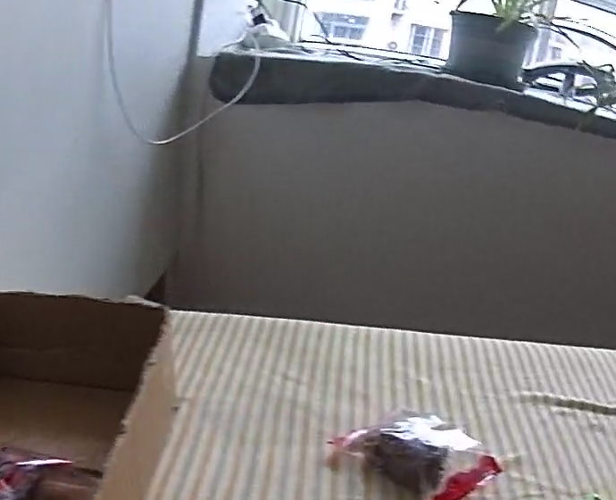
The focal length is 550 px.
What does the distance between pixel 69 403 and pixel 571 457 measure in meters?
0.318

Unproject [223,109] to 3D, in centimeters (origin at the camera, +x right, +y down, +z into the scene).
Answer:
(-12.8, -20.4, 77.6)

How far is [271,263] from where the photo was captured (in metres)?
0.854

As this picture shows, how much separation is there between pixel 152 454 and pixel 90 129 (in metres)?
0.365

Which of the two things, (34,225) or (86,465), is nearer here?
(86,465)

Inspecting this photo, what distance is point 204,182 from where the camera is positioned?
824mm

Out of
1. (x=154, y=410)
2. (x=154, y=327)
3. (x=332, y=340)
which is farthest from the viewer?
(x=332, y=340)

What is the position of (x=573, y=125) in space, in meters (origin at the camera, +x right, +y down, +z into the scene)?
(0.375, -0.199, 0.731)

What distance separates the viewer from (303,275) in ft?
2.800

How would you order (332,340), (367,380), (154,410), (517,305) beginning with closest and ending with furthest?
(154,410)
(367,380)
(332,340)
(517,305)

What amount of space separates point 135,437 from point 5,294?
158mm

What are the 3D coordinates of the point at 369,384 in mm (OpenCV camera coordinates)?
(40, 89, 355)

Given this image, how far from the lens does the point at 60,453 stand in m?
0.273

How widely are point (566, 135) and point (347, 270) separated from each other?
1.271ft

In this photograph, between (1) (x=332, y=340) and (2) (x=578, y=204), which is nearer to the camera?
(1) (x=332, y=340)

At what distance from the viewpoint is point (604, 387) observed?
0.367 metres

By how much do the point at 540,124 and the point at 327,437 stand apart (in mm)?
615

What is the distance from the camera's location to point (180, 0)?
2.225ft

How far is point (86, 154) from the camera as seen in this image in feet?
1.691

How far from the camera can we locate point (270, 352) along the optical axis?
0.385 meters

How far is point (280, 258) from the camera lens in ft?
2.787

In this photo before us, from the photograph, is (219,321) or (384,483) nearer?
(384,483)

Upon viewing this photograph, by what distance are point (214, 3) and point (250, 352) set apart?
0.618 metres
